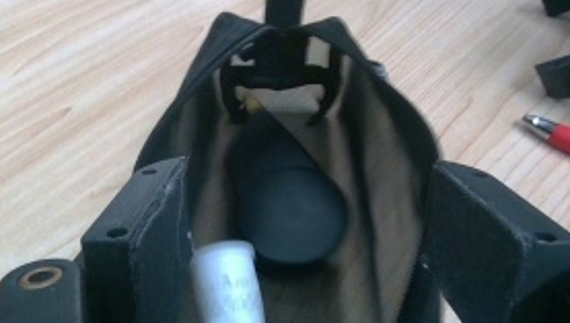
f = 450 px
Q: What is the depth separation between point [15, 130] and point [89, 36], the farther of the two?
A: 49 millimeters.
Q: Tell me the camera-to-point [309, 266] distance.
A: 189 millimeters.
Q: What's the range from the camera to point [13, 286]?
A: 63 millimeters.
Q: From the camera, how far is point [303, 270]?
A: 189 millimeters.
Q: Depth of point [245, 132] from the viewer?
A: 225 millimeters.
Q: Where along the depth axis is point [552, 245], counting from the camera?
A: 69 millimeters.
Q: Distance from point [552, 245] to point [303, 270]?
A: 129 millimeters.
